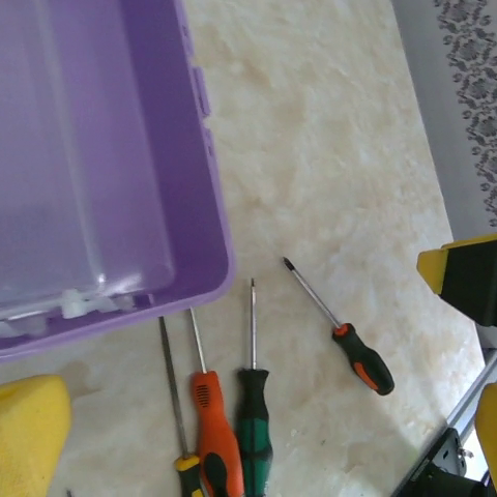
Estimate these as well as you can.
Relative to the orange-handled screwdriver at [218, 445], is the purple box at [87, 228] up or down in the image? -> up
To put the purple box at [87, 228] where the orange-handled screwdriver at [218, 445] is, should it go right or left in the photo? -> right
